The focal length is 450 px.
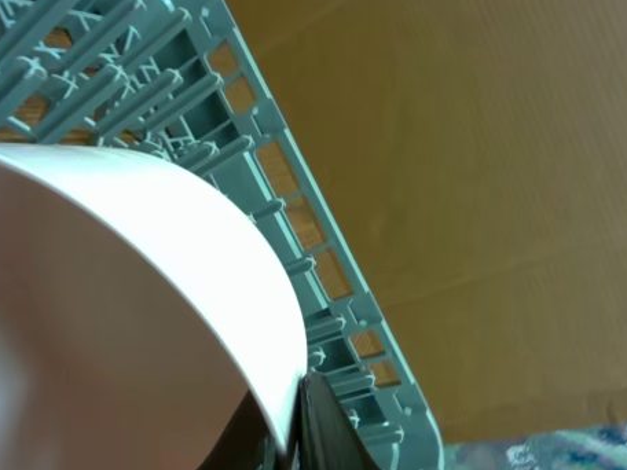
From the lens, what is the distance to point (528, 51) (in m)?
0.479

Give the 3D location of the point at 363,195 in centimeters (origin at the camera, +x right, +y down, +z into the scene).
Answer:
(6.3, -5.0, 57.4)

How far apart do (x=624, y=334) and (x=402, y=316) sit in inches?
9.57

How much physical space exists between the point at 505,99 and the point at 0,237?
50.3 cm

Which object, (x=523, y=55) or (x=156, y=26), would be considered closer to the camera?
(x=156, y=26)

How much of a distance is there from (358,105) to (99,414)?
1.589ft

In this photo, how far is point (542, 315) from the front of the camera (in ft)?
1.754

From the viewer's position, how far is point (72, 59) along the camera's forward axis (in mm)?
300

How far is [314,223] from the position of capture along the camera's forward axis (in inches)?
15.55

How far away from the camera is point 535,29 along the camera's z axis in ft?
1.552

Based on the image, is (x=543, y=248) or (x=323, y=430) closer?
(x=323, y=430)

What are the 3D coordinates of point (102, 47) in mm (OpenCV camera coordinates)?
(-146, -129, 298)

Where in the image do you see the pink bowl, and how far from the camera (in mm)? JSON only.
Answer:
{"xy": [58, 305], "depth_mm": 131}

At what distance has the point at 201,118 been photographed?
1.316 ft

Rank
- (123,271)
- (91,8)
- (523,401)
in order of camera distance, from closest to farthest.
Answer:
(123,271)
(91,8)
(523,401)

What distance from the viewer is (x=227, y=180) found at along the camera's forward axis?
15.89 inches

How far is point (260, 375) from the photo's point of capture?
0.078m

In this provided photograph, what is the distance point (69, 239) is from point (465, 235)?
0.490 meters
